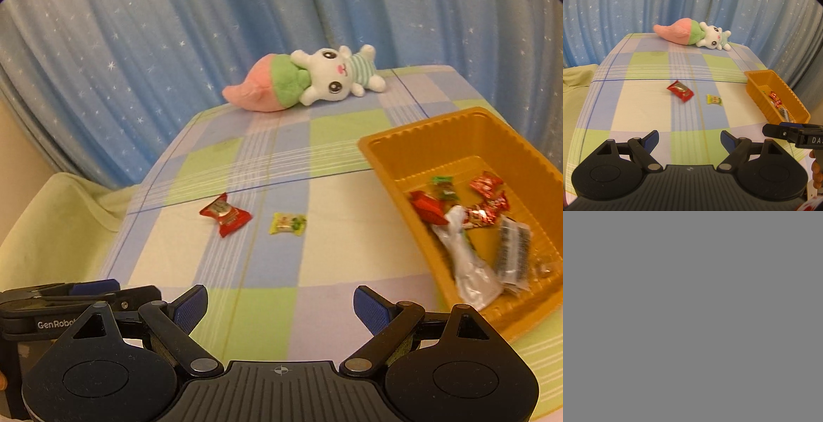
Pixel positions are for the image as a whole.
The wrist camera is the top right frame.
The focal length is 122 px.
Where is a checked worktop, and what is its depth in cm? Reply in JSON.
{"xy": [644, 104], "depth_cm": 29.9}
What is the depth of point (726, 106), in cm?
34.0
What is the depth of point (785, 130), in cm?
12.4
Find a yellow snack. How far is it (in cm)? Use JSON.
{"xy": [714, 99], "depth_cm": 33.6}
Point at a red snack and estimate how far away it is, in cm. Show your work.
Position in the image: (680, 91)
Edges: (672, 84), (690, 98)
Apparent span = sqrt((690 - 672)**2 + (98 - 84)**2) = 23 px
Actual span ~ 6.3 cm
Depth = focal length * actual span / apparent span = 122 * 6.3 / 23 = 33.4 cm
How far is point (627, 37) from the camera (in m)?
0.541
